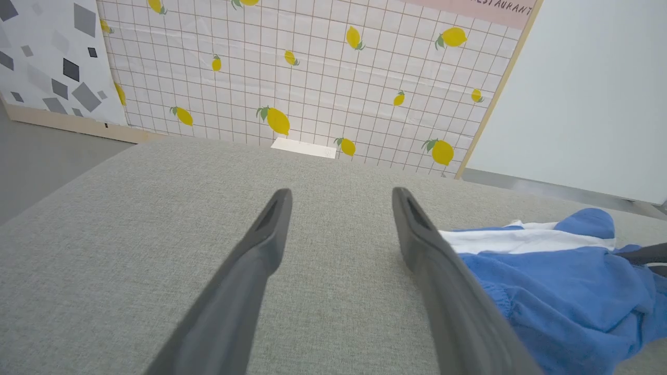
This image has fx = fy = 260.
Tell me the distance between the camera and point (591, 23). Round it.
0.77m.
Quick one: depth of point (106, 341)? Round it.
0.15m.
What's the range from the camera to point (116, 162)? Round it.
0.33m.
Kindly provide the distance between point (116, 162) and point (233, 188). Round it.
0.18m.
Which is further into the scene, point (307, 350) or point (451, 66)?
Point (451, 66).
I need to know: is point (233, 188) over 0.5m from the camera?
No.
Distance of point (418, 66) from the lens? Round it.
0.76m.
